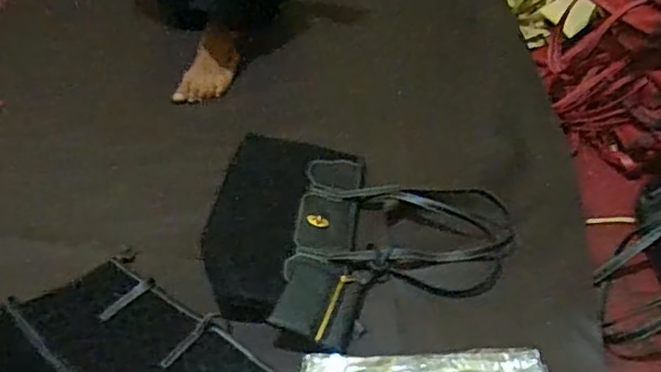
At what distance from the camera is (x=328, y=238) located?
1.029m

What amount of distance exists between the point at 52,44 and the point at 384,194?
95.8 centimetres

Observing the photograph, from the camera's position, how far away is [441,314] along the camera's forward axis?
37.06 inches

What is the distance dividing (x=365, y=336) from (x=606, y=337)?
32.7 cm

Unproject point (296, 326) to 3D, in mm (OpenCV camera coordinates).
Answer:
(-46, 190, 867)

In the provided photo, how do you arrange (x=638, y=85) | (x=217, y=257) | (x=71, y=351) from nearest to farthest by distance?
(x=71, y=351) < (x=217, y=257) < (x=638, y=85)

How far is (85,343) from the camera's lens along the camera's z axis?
80.1 centimetres

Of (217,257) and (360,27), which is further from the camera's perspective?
(360,27)

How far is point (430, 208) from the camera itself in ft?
3.424

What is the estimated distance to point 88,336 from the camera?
0.823 metres

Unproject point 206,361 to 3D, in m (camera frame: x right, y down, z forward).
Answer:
(-0.152, 0.217, 0.793)

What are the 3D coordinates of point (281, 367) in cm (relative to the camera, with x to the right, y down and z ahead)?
(-6.5, 24.2, 85.6)

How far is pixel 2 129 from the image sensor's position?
1.548m

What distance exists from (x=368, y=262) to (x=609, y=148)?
0.582 m

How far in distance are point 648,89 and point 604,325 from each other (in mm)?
507

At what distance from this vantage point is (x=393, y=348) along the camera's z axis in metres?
0.899

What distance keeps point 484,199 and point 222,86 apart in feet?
2.457

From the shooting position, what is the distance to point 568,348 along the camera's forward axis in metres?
0.876

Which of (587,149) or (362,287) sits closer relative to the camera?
(362,287)

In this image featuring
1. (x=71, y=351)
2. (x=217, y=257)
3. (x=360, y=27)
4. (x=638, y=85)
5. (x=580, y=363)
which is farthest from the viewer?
(x=360, y=27)

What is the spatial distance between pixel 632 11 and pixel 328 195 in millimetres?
641

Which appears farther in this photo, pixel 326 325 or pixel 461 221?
pixel 461 221

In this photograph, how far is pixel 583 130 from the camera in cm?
127.8
